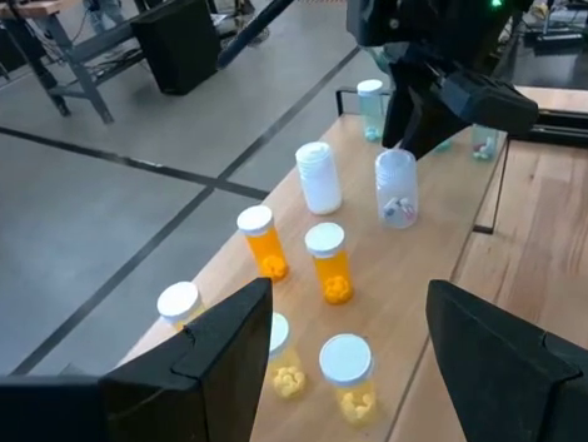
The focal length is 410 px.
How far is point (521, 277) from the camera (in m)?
0.463
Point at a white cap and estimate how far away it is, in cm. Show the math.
Pixel: (347, 357)
Edge pixels: (319, 360), (373, 360)
Size in the image = 373 − 319 = 54 px
Physical size ≈ 2.7 cm
Depth = focal length × physical size / size in the image = 410 × 2.7 / 54 = 20.5 cm
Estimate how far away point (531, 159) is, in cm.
61.4
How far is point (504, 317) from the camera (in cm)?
8.2
